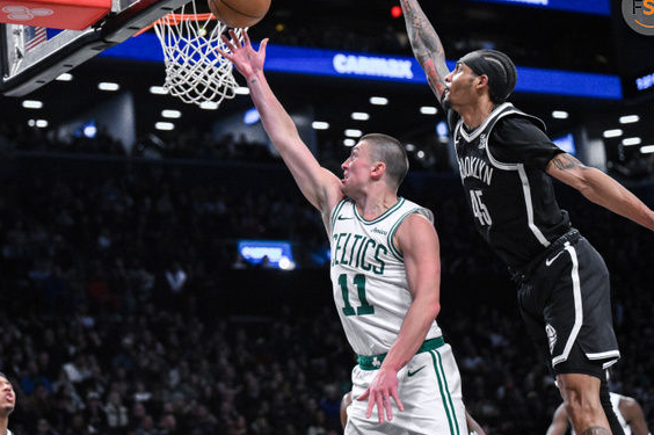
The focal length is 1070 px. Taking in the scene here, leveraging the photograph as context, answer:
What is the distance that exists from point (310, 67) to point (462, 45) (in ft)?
18.4

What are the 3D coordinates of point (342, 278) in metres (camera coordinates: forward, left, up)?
(4.82, -0.07, -0.28)

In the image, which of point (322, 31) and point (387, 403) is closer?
point (387, 403)

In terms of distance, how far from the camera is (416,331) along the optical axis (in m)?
4.49

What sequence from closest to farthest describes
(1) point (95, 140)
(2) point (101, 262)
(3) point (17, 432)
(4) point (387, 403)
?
(4) point (387, 403), (3) point (17, 432), (2) point (101, 262), (1) point (95, 140)

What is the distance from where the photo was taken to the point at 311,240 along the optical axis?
2452 centimetres

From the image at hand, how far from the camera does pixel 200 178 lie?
26735mm

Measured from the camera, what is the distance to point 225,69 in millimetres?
7247

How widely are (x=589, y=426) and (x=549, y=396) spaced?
1568cm

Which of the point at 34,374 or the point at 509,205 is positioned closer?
the point at 509,205

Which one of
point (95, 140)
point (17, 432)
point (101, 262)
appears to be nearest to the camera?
point (17, 432)

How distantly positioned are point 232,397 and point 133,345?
209 cm

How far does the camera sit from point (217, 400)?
16.9m

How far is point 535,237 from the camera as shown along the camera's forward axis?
4.80m

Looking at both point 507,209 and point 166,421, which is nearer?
point 507,209

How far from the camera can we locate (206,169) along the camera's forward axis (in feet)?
88.1

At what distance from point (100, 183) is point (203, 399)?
32.1 ft

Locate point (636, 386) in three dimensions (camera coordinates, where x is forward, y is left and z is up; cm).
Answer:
(2147, -612, -335)

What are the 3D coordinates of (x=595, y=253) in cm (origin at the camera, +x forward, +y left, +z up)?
(486, -121, -16)

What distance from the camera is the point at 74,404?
1524 cm

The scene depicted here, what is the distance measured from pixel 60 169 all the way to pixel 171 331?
302 inches

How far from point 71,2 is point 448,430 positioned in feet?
10.6

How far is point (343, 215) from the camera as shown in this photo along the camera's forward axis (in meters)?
4.96
